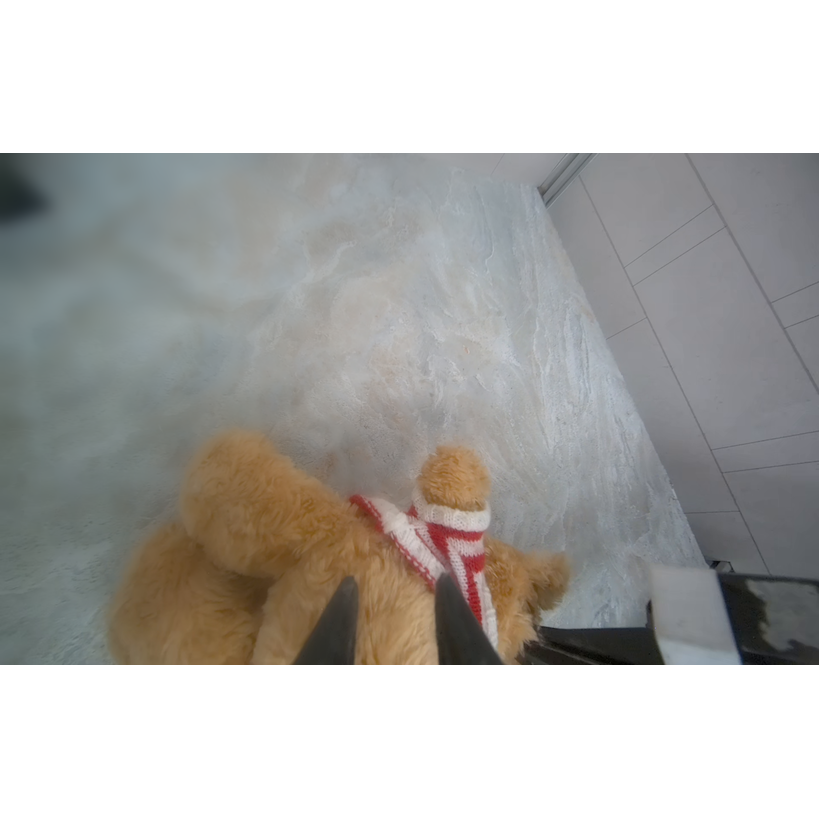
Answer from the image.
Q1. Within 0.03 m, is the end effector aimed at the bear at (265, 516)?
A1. No

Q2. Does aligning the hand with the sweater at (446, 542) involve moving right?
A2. Yes

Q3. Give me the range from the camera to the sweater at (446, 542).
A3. Roughly 0.159 m

